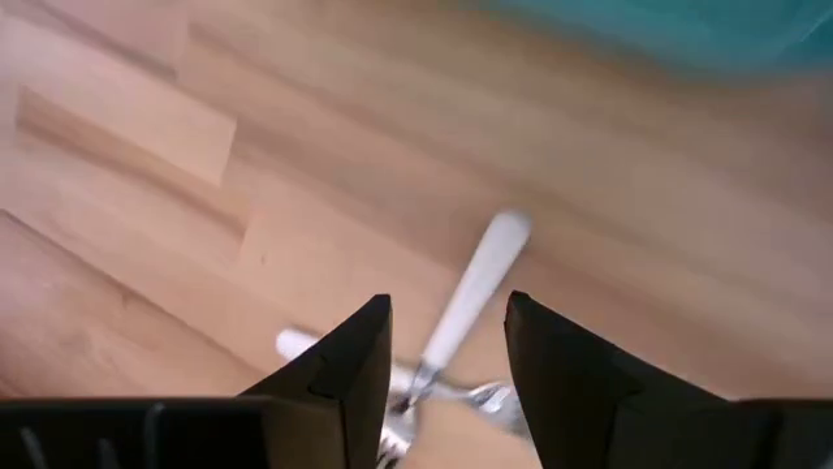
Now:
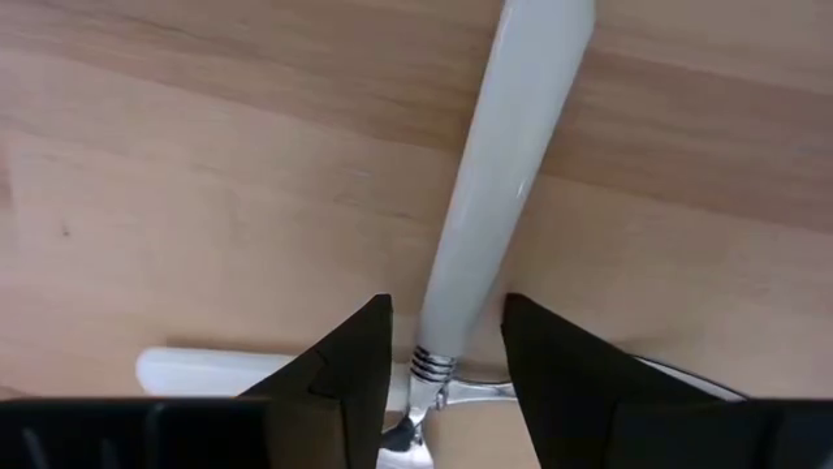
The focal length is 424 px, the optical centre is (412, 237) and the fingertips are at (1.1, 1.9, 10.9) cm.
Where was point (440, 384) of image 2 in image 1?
[429, 384]
